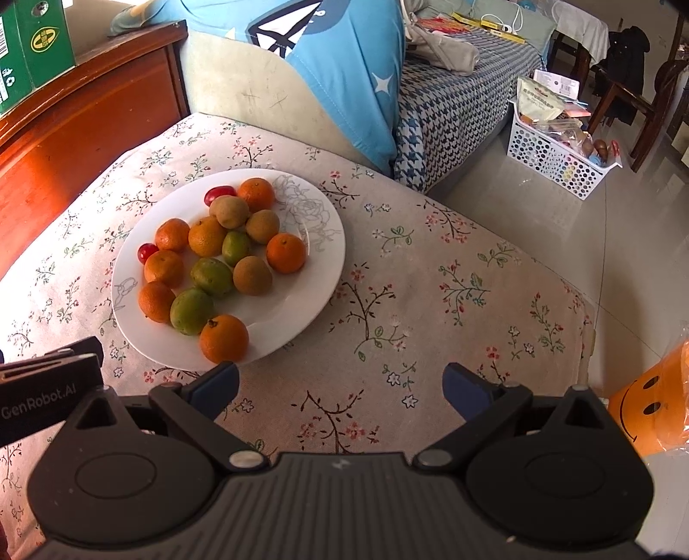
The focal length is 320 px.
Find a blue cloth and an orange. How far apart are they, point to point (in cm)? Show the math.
Blue cloth: at (345, 47), depth ≈ 22.4 cm
Orange: at (285, 251), depth ≈ 22.5 cm
Gap in the image plane ≈ 19.1 cm
Depth gap = 22.5 − 22.4 = 0.1 cm
Straight-line distance = √(gap in the image plane² + depth gap²) = √(19.1² + 0.1²) = 19.1 cm
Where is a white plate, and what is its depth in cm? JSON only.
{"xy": [274, 318], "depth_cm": 21.8}
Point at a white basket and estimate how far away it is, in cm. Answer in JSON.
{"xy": [537, 150], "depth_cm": 86.4}
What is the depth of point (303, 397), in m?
0.199
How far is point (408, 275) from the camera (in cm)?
24.8
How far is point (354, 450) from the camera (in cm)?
18.0
